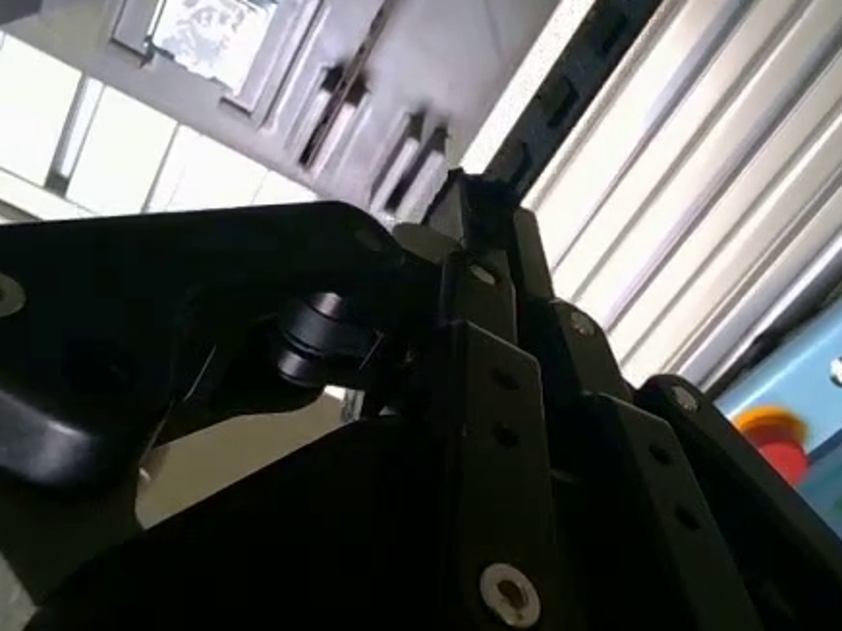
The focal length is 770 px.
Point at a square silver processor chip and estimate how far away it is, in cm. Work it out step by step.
Pixel: (213, 20)
Edge pixels: (162, 0), (258, 49)
Apparent size = √((258 - 162)² + (49 - 0)²) = 108 px
Real size ≈ 3.6 cm
Distance from the camera = focal length × real size / apparent size = 770 × 3.6 / 108 = 25.7 cm
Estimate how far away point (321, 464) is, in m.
0.079
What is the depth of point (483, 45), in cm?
28.2
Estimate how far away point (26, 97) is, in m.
0.298
